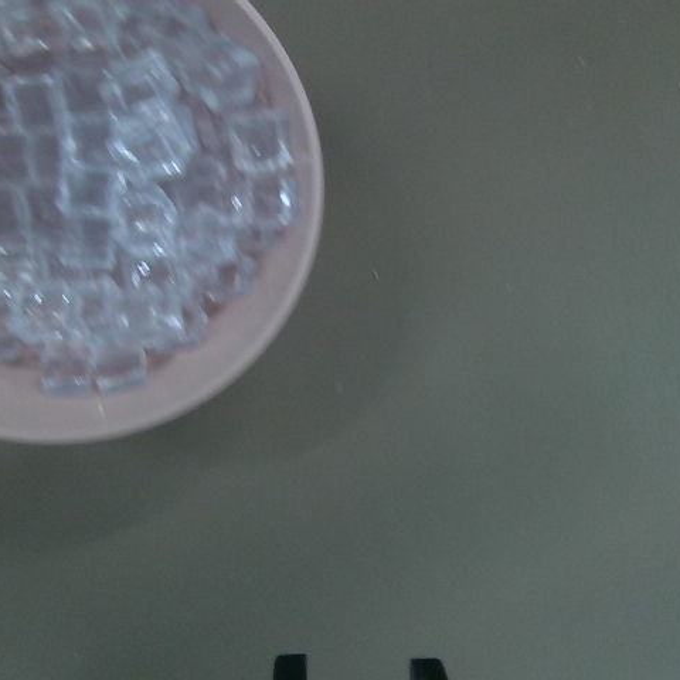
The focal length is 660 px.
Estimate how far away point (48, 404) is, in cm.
28.9
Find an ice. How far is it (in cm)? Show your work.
Location: (259, 133)
Edges: (255, 111), (264, 173)
Span in the image = √((264 - 255)² + (173 - 111)²) = 63 px
Actual span ≈ 2.4 cm
Depth = focal length × actual span / span in the image = 660 × 2.4 / 63 = 25.1 cm
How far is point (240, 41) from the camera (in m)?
0.255
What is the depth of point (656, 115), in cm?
36.9
